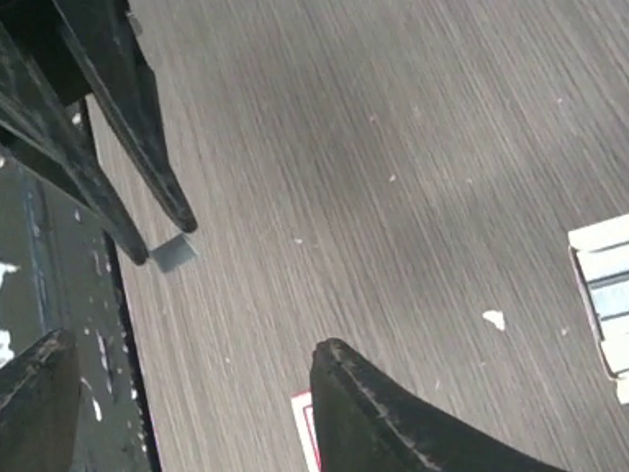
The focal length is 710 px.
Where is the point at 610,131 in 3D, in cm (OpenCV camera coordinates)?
(11.9, -4.2, 31.1)

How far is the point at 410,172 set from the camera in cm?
34.8

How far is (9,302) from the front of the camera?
0.46 metres

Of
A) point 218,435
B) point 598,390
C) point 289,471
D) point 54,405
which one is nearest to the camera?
point 54,405

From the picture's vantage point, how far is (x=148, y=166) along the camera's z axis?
208 mm

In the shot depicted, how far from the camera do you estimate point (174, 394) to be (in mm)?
380

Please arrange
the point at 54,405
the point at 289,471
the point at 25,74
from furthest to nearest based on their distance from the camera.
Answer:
the point at 289,471, the point at 25,74, the point at 54,405

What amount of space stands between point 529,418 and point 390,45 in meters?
0.19

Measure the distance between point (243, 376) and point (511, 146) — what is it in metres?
0.17

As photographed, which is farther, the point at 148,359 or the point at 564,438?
the point at 148,359

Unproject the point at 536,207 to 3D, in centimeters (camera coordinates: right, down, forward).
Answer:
(9.2, -1.2, 31.7)

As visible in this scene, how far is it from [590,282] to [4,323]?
358 millimetres

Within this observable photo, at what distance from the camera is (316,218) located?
0.36 metres

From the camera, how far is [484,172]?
33.1cm

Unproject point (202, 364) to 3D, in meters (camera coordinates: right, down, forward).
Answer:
(-0.061, 0.069, 0.376)

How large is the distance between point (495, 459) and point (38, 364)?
74 millimetres

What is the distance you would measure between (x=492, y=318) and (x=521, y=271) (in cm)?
2.3

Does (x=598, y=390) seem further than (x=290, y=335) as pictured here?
No

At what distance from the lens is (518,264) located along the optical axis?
314 millimetres

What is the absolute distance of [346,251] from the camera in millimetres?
353

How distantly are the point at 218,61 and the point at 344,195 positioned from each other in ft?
0.41

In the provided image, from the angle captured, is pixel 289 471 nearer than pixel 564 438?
No

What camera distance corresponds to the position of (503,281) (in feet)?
1.03
